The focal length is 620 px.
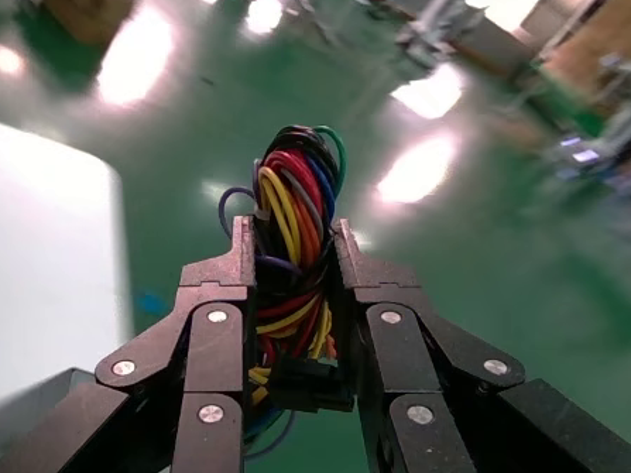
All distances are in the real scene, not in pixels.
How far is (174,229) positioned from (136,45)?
126.0 cm

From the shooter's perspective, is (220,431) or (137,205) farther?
(137,205)

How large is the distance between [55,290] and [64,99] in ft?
5.666

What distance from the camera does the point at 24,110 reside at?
2119mm

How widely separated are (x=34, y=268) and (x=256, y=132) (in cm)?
221.3

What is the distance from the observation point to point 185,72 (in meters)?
2.979

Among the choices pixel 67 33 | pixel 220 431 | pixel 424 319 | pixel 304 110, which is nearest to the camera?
pixel 220 431

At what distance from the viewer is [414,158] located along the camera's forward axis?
3782 mm

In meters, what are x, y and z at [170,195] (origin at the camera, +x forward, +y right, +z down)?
(2.223, -0.539, -0.151)

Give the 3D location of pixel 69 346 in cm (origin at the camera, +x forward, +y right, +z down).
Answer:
(74.0, -30.7, 13.8)

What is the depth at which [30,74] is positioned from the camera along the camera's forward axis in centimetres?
228.0

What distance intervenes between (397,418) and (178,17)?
3629 mm

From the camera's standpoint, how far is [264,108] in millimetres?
3190

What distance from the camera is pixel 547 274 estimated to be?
360.8cm

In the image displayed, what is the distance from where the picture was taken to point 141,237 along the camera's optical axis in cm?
198.1

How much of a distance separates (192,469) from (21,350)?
71.5 centimetres

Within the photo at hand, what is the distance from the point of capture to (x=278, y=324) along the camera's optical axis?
0.468 ft

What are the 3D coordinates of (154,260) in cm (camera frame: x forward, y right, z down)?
(193.8, -52.0, 7.7)

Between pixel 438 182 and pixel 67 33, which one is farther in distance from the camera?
pixel 438 182

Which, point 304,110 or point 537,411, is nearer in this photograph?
point 537,411

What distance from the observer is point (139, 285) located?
1.827 m

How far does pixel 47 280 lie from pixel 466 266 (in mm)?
2567

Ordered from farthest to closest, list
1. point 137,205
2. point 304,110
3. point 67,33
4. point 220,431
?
1. point 304,110
2. point 67,33
3. point 137,205
4. point 220,431
